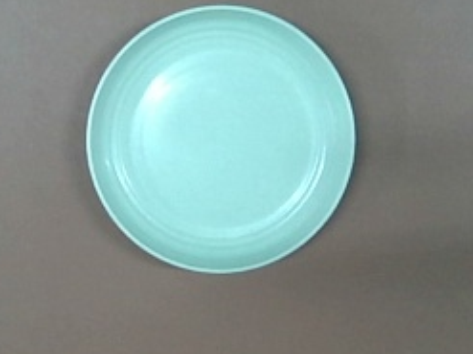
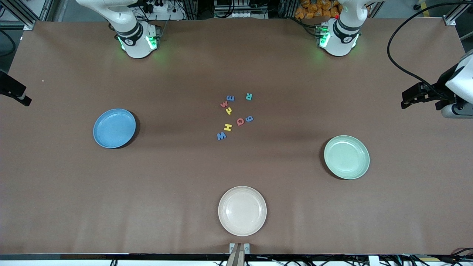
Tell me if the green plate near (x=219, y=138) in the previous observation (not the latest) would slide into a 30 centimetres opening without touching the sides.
Yep.
